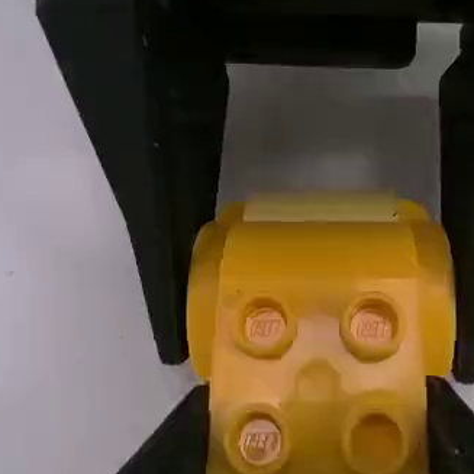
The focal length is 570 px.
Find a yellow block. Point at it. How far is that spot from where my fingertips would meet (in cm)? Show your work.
Where the fingertips would meet: pixel (319, 412), depth ≈ 9.5 cm
Yellow block: pixel (322, 313), depth ≈ 8.7 cm
Forward = object depth − fingertip depth = 8.7 − 9.5 = -0.8 cm
Right of the fingertips ≈ 0.0 cm
Down from the fingertips ≈ -1.8 cm
Straight-line distance = √(forward² + right² + down²) = √((-0.8)² + 0.0² + (-1.8)²) = 2.0 cm
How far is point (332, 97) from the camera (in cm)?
16.7
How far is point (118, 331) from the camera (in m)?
0.140
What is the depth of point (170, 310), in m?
0.112
